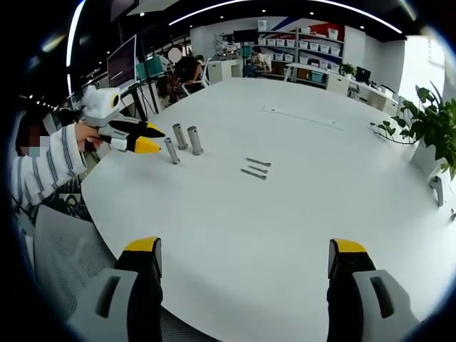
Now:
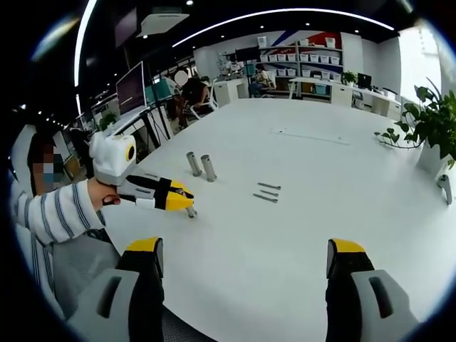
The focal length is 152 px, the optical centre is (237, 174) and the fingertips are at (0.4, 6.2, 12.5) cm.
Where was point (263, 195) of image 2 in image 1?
[251, 171]
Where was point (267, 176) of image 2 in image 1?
[257, 152]
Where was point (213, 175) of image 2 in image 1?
[199, 148]
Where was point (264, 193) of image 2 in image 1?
[253, 169]
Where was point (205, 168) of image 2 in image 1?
[191, 141]
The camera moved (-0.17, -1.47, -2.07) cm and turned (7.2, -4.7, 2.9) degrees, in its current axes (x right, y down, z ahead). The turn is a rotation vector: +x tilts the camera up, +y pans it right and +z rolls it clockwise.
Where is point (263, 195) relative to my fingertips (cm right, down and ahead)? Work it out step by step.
Match in image 1: (251, 171)
Lens distortion: small
Corrected for the turn = (251, 171) rotated by (-7.2, 4.7, -2.9) degrees = (264, 189)
Shift in y = 189 − 195 = -6 px, too small to triangulate
Estimated depth ≈ 30.7 cm
Right of the camera ≈ 5.4 cm
Down from the camera ≈ 4.4 cm
From the fingertips = (right, down, depth) − fingertips = (5.4, 4.4, 30.7) − (0.4, 6.2, 12.5) = (5.0, -1.8, 18.2) cm
Between the fingers? no
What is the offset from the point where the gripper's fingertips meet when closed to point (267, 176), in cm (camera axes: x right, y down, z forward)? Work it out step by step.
Match in image 1: (257, 152)
Lens distortion: small
Corrected for the turn = (257, 152) rotated by (-7.2, 4.7, -2.9) degrees = (269, 170)
Shift in y = 170 − 176 = -6 px, too small to triangulate
Estimated depth ≈ 35.2 cm
Right of the camera ≈ 7.2 cm
Down from the camera ≈ 0.4 cm
From the fingertips = (right, down, depth) − fingertips = (7.2, 0.4, 35.2) − (0.4, 6.2, 12.5) = (6.8, -5.8, 22.7) cm
Between the fingers? no
